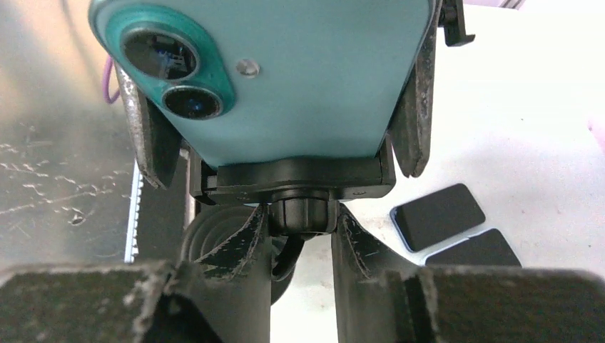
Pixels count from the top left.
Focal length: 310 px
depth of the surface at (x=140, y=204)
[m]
0.395 m
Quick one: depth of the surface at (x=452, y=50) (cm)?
65.4 cm
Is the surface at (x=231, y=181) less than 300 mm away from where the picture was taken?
yes
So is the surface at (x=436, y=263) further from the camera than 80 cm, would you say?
no
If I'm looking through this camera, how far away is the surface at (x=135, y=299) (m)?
0.032 m
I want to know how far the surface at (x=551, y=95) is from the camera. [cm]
64.9 cm
